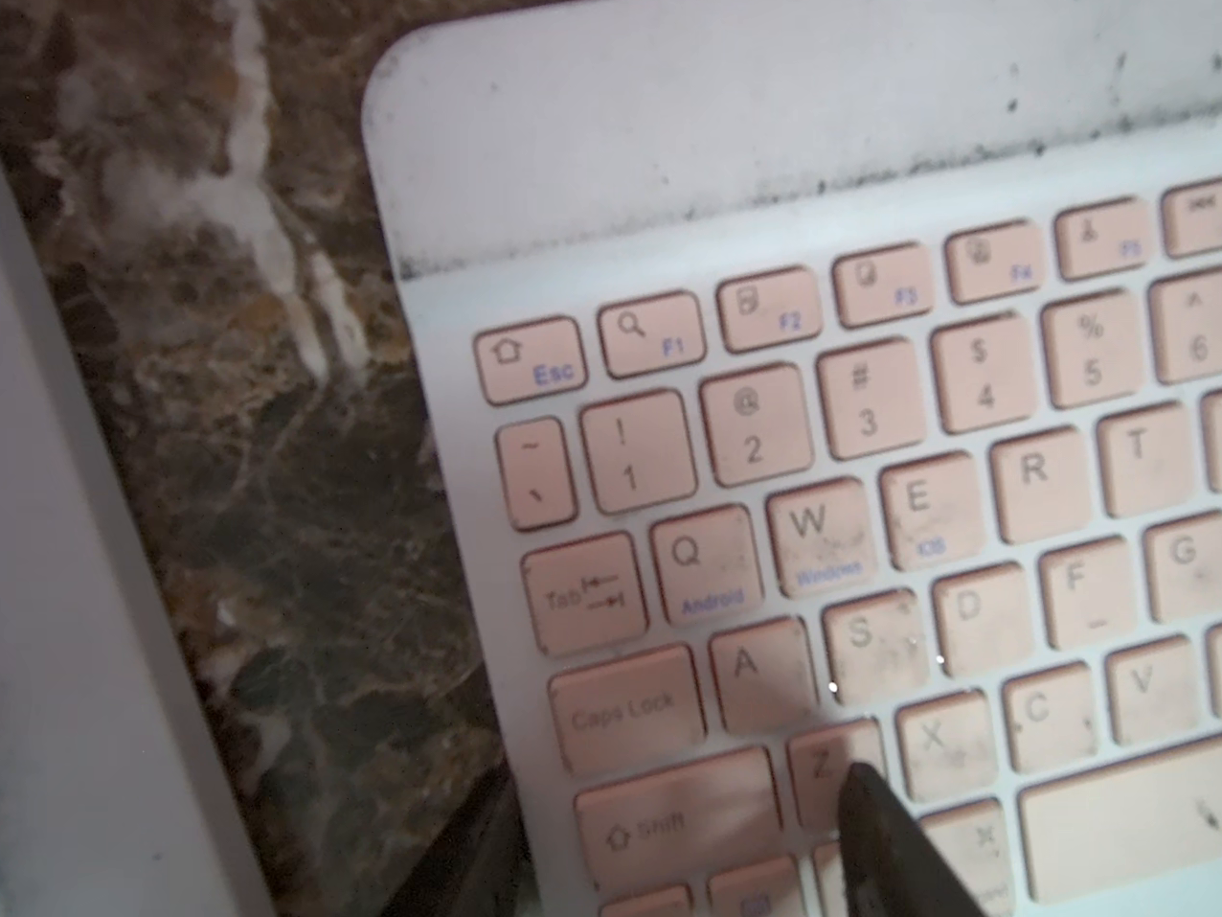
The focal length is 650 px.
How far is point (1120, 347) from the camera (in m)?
0.093
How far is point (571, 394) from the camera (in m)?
0.087
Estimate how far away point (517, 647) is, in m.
0.088
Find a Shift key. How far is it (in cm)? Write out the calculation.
Position in the image: (681, 820)
Edge pixels: (583, 845), (774, 799)
Apparent size = √((774 - 583)² + (845 - 799)²) = 196 px
Real size ≈ 2.8 cm
Depth = focal length · real size / apparent size = 650 · 2.8 / 196 = 9.3 cm
